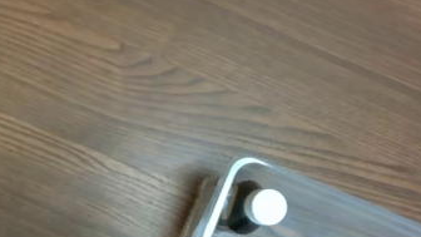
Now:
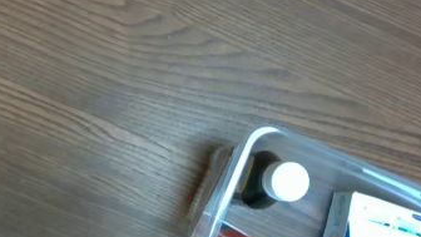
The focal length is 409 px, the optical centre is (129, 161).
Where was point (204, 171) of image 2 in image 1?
[193, 199]
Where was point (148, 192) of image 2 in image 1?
[141, 219]
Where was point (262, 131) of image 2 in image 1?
[244, 161]
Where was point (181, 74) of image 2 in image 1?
[170, 111]
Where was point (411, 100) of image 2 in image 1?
[382, 134]
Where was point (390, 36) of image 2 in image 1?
[360, 77]
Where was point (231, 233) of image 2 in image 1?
out of view
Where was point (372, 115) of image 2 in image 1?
[347, 148]
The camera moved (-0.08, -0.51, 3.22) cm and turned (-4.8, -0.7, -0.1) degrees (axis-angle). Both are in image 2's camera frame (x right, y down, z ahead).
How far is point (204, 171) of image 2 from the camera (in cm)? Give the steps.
Match in image 1: (193, 199)
Lens distortion: small
Without the rotation = (193, 199) rotated by (4.8, 0.7, 0.1) degrees = (198, 165)
Shift in x = 198 - 204 = -6 px, too small to triangulate
Estimated depth ≈ 41.5 cm
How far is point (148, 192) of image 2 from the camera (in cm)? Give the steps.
Match in image 1: (141, 219)
Lens distortion: small
Without the rotation = (141, 219) rotated by (4.8, 0.7, 0.1) degrees = (146, 184)
Shift in y = 184 - 192 = -8 px, too small to triangulate
Estimated depth ≈ 40.9 cm
